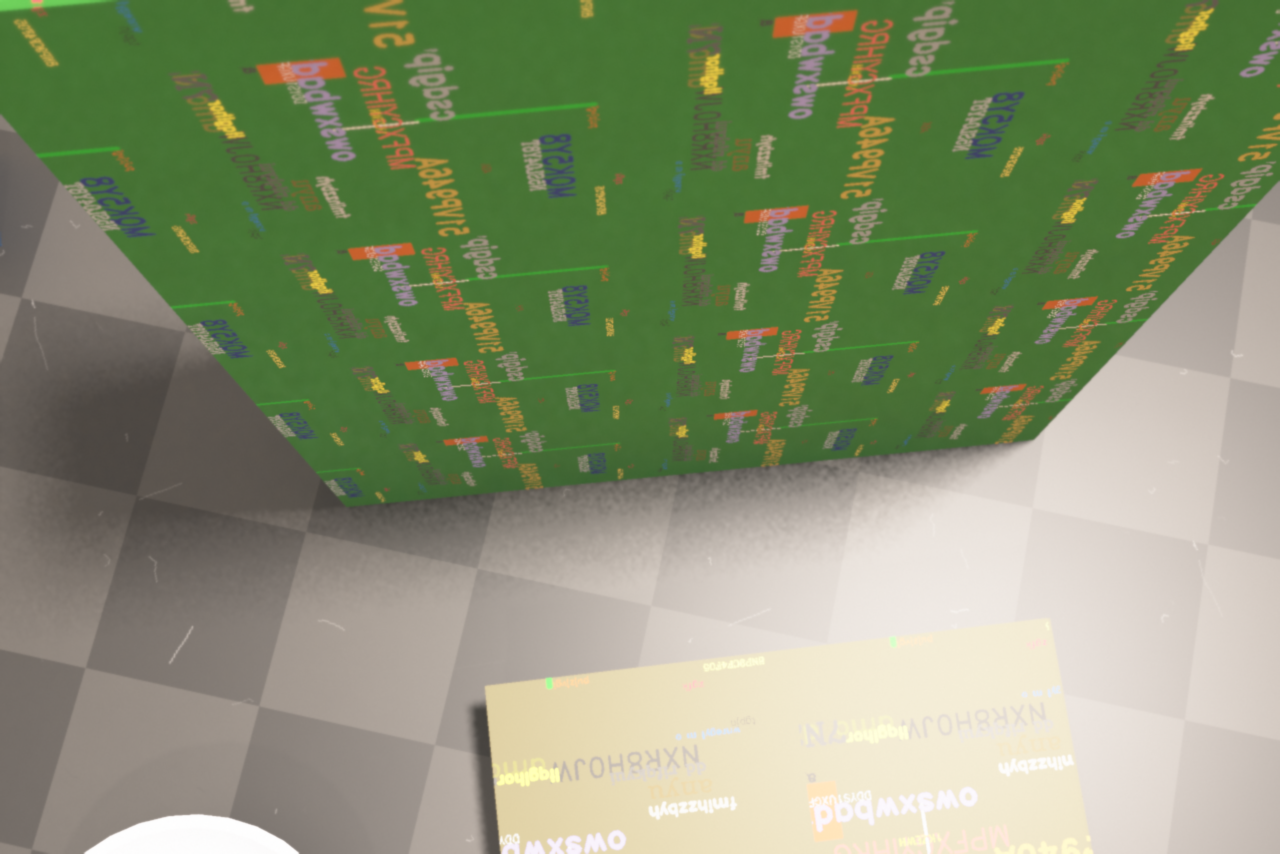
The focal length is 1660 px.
pixel (994, 401) z distance from camera (centimetres)	41.7
depth to pixel (631, 461) (centimetres)	44.2
nearest pick (pixel (1237, 88), pixel (1143, 327))	pixel (1237, 88)
measured distance pixel (631, 461) to pixel (1015, 335) (centimetres)	12.0
pixel (1015, 335) distance from viewpoint (centimetres)	36.1
